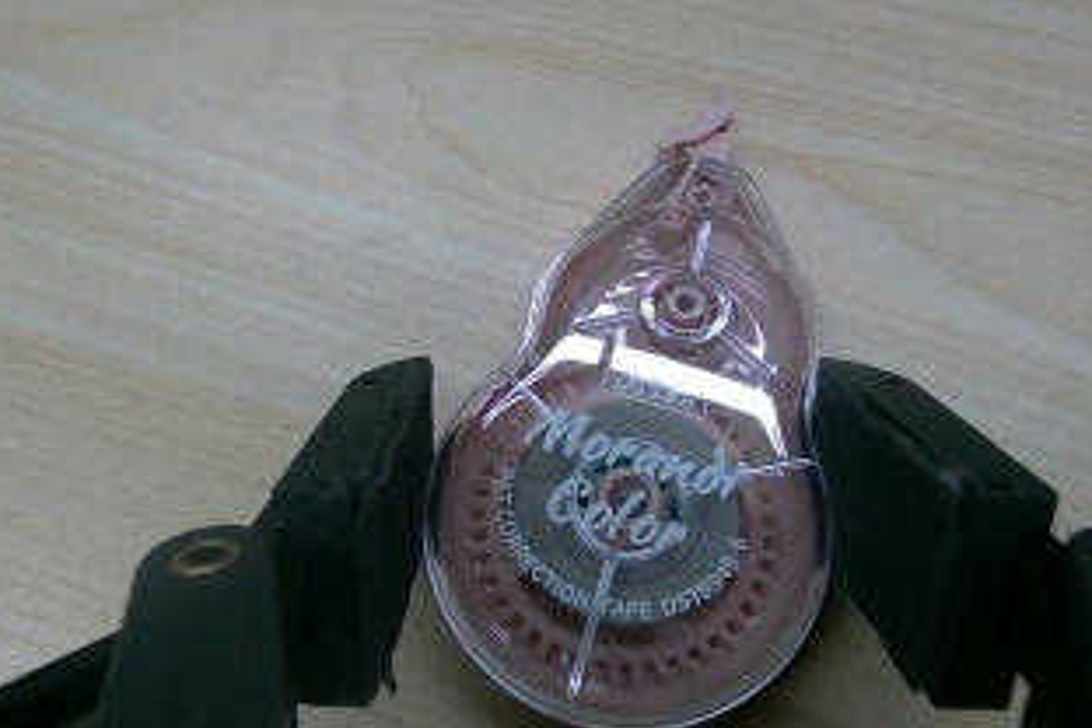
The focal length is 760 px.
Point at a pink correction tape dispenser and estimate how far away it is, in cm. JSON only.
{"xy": [631, 523], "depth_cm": 7.8}
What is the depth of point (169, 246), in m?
0.128
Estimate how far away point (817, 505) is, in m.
0.084
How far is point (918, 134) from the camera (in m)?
0.133
